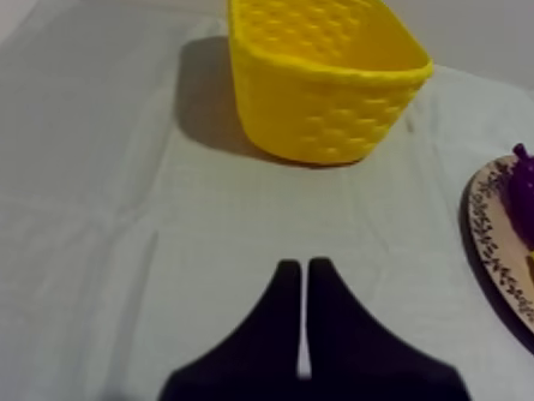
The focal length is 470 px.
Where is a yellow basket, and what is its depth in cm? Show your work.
Position in the image: (339, 102)
Edge pixels: (233, 69), (431, 69)
Apparent size = 431 - 233 = 198 px
True size ≈ 17.8 cm
Distance from the camera = focal length * true size / apparent size = 470 * 17.8 / 198 = 42.3 cm
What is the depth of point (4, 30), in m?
0.500
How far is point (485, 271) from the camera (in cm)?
39.0
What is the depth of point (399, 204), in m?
0.432
